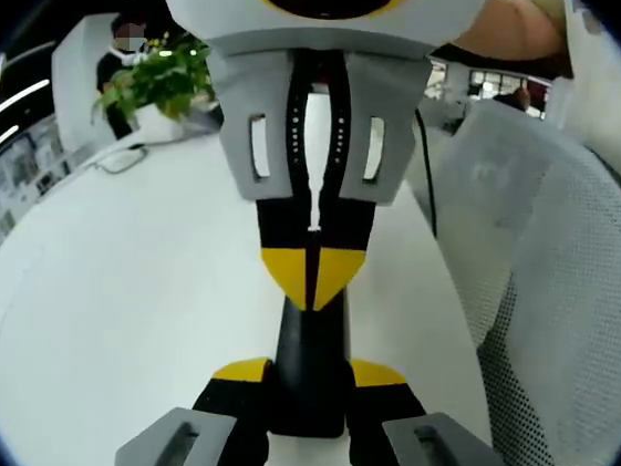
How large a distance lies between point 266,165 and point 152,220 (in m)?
0.186

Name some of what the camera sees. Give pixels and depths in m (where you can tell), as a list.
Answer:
- white bench (111, 323)
- black remote (308, 366): 0.106 m
- person (107, 72)
- potted plant (155, 80): 0.383 m

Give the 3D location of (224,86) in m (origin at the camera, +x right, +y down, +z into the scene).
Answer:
(-0.032, -0.055, 0.070)

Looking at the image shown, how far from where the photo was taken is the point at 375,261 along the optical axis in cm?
18.5

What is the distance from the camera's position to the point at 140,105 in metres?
0.421

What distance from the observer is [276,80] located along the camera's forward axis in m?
0.070

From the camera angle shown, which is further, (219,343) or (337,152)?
(219,343)

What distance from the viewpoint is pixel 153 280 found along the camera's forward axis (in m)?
0.169

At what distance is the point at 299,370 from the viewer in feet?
0.344

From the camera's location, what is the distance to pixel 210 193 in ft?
0.929

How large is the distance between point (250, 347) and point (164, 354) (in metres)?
0.063

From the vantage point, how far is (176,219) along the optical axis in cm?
24.0

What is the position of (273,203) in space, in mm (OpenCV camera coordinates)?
(-15, -12, 93)

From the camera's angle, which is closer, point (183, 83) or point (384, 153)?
point (384, 153)

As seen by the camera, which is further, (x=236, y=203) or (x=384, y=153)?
(x=236, y=203)

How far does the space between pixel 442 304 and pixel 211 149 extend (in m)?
0.473

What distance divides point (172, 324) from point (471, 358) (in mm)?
209

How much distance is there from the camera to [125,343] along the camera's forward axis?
0.390ft
